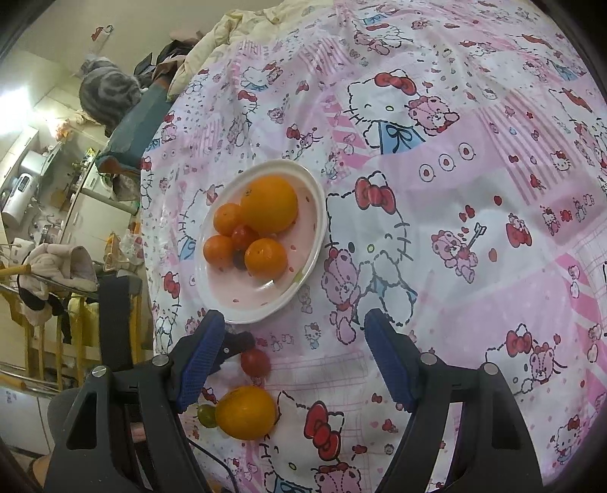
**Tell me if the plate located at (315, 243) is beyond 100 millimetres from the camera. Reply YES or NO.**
YES.

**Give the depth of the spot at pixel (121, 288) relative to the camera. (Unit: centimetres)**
14.8 centimetres.

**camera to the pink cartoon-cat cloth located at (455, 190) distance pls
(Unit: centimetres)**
15.8 centimetres.

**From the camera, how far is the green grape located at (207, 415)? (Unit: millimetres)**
215 millimetres.

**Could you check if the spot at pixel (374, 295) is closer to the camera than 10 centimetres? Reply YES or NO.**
NO.

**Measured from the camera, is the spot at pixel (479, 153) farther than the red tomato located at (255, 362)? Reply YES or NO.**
NO.

